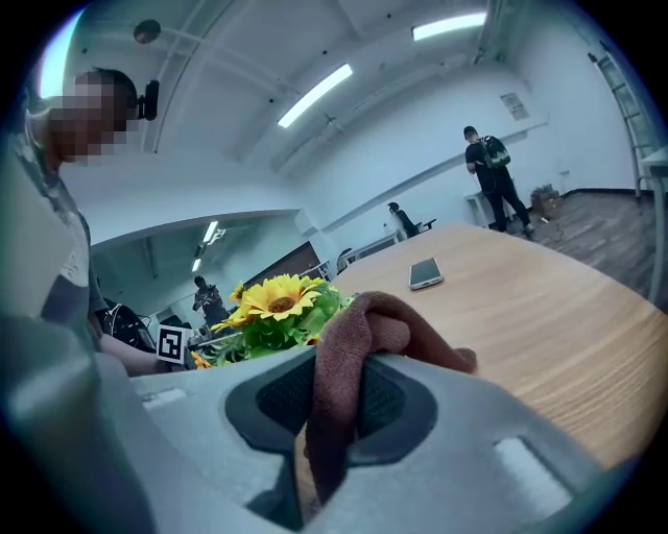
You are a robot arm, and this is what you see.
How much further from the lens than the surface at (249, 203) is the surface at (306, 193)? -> About 3.5 ft
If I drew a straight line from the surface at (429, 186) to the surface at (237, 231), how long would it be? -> About 17.1 ft
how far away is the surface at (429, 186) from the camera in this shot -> About 8.2 ft
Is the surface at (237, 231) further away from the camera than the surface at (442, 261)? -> Yes
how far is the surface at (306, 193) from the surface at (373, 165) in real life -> About 5.4 ft
